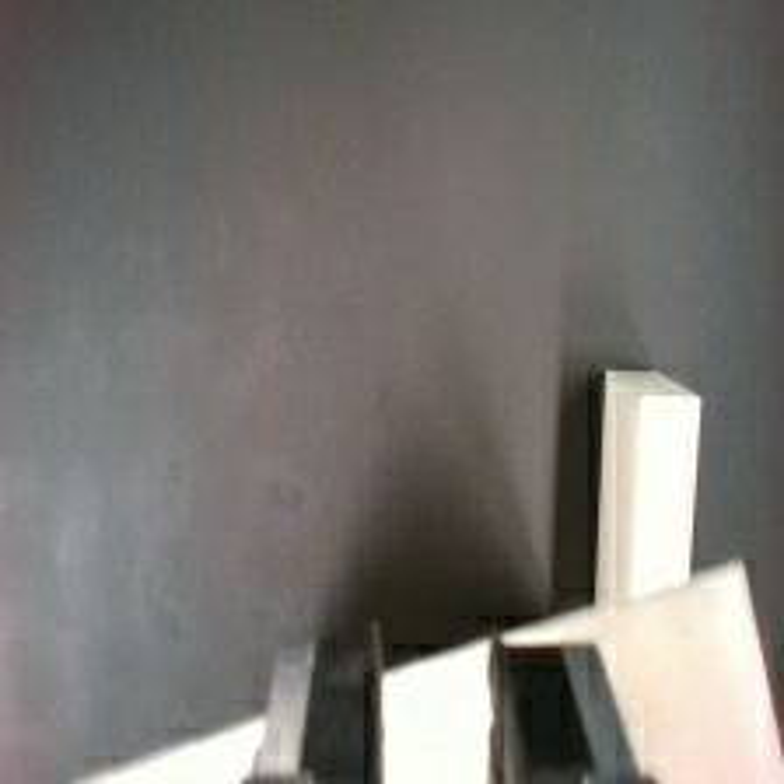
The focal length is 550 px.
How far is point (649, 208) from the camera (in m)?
0.211
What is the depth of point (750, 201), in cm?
21.2
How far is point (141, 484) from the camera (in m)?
0.213
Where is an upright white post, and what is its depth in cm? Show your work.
Pixel: (649, 484)
Edges: (600, 487), (694, 490)
Size in pixels = √((694 - 600)² + (490 - 487)²) = 94 px
Actual size ≈ 3.3 cm
Distance from the camera = focal length · actual size / size in pixels = 550 · 3.3 / 94 = 19.3 cm
